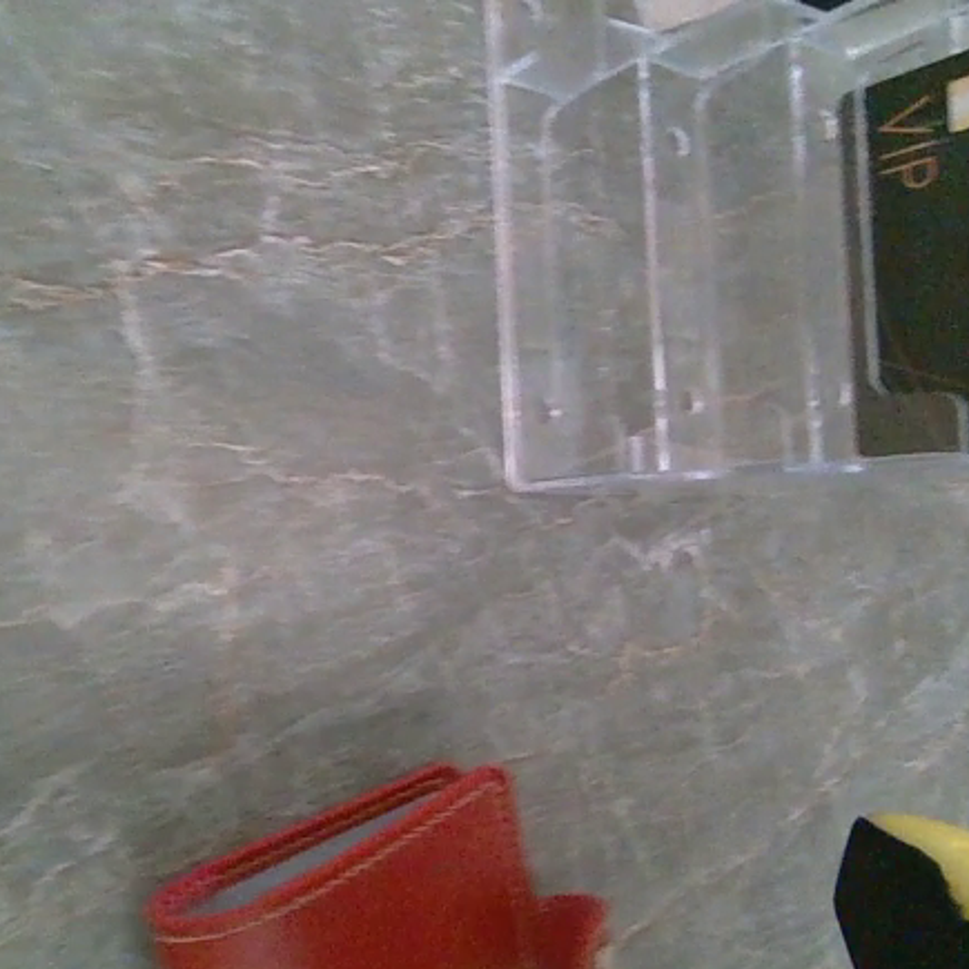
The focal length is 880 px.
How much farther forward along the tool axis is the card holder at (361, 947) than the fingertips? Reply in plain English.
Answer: The along-axis distance from the fingertips to the card holder at (361, 947) works out to 1.6 in.
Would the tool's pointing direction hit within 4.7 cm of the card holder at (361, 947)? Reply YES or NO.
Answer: NO
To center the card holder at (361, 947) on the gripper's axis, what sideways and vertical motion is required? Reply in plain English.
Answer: In the gripper's own frame, pointing the fingers straight at the card holder at (361, 947) calls for a shift of 0.3 in left and 2.5 in down.
